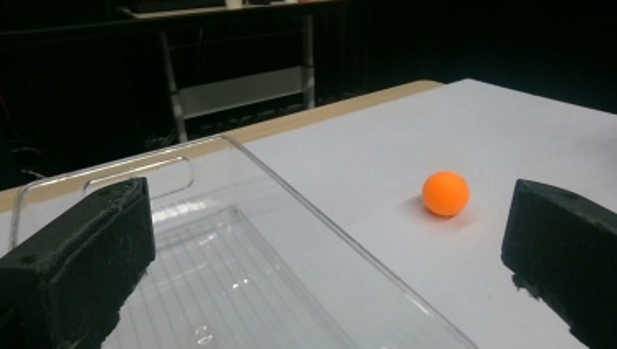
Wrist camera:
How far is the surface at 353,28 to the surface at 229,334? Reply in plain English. Just about 236 cm.
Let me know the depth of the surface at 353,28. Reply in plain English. Roughly 232 cm.
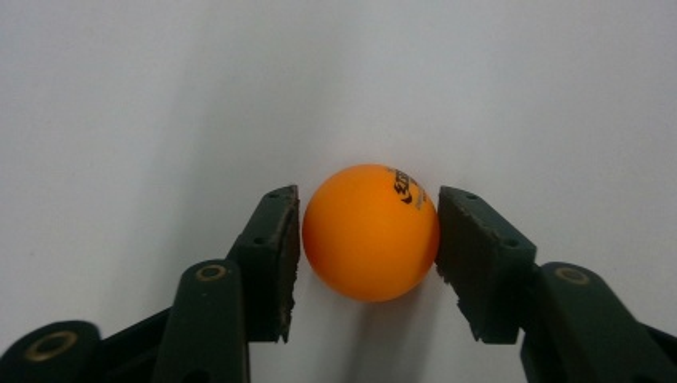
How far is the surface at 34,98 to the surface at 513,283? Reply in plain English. Just about 21 cm.
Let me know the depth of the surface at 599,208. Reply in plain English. Roughly 12 cm.
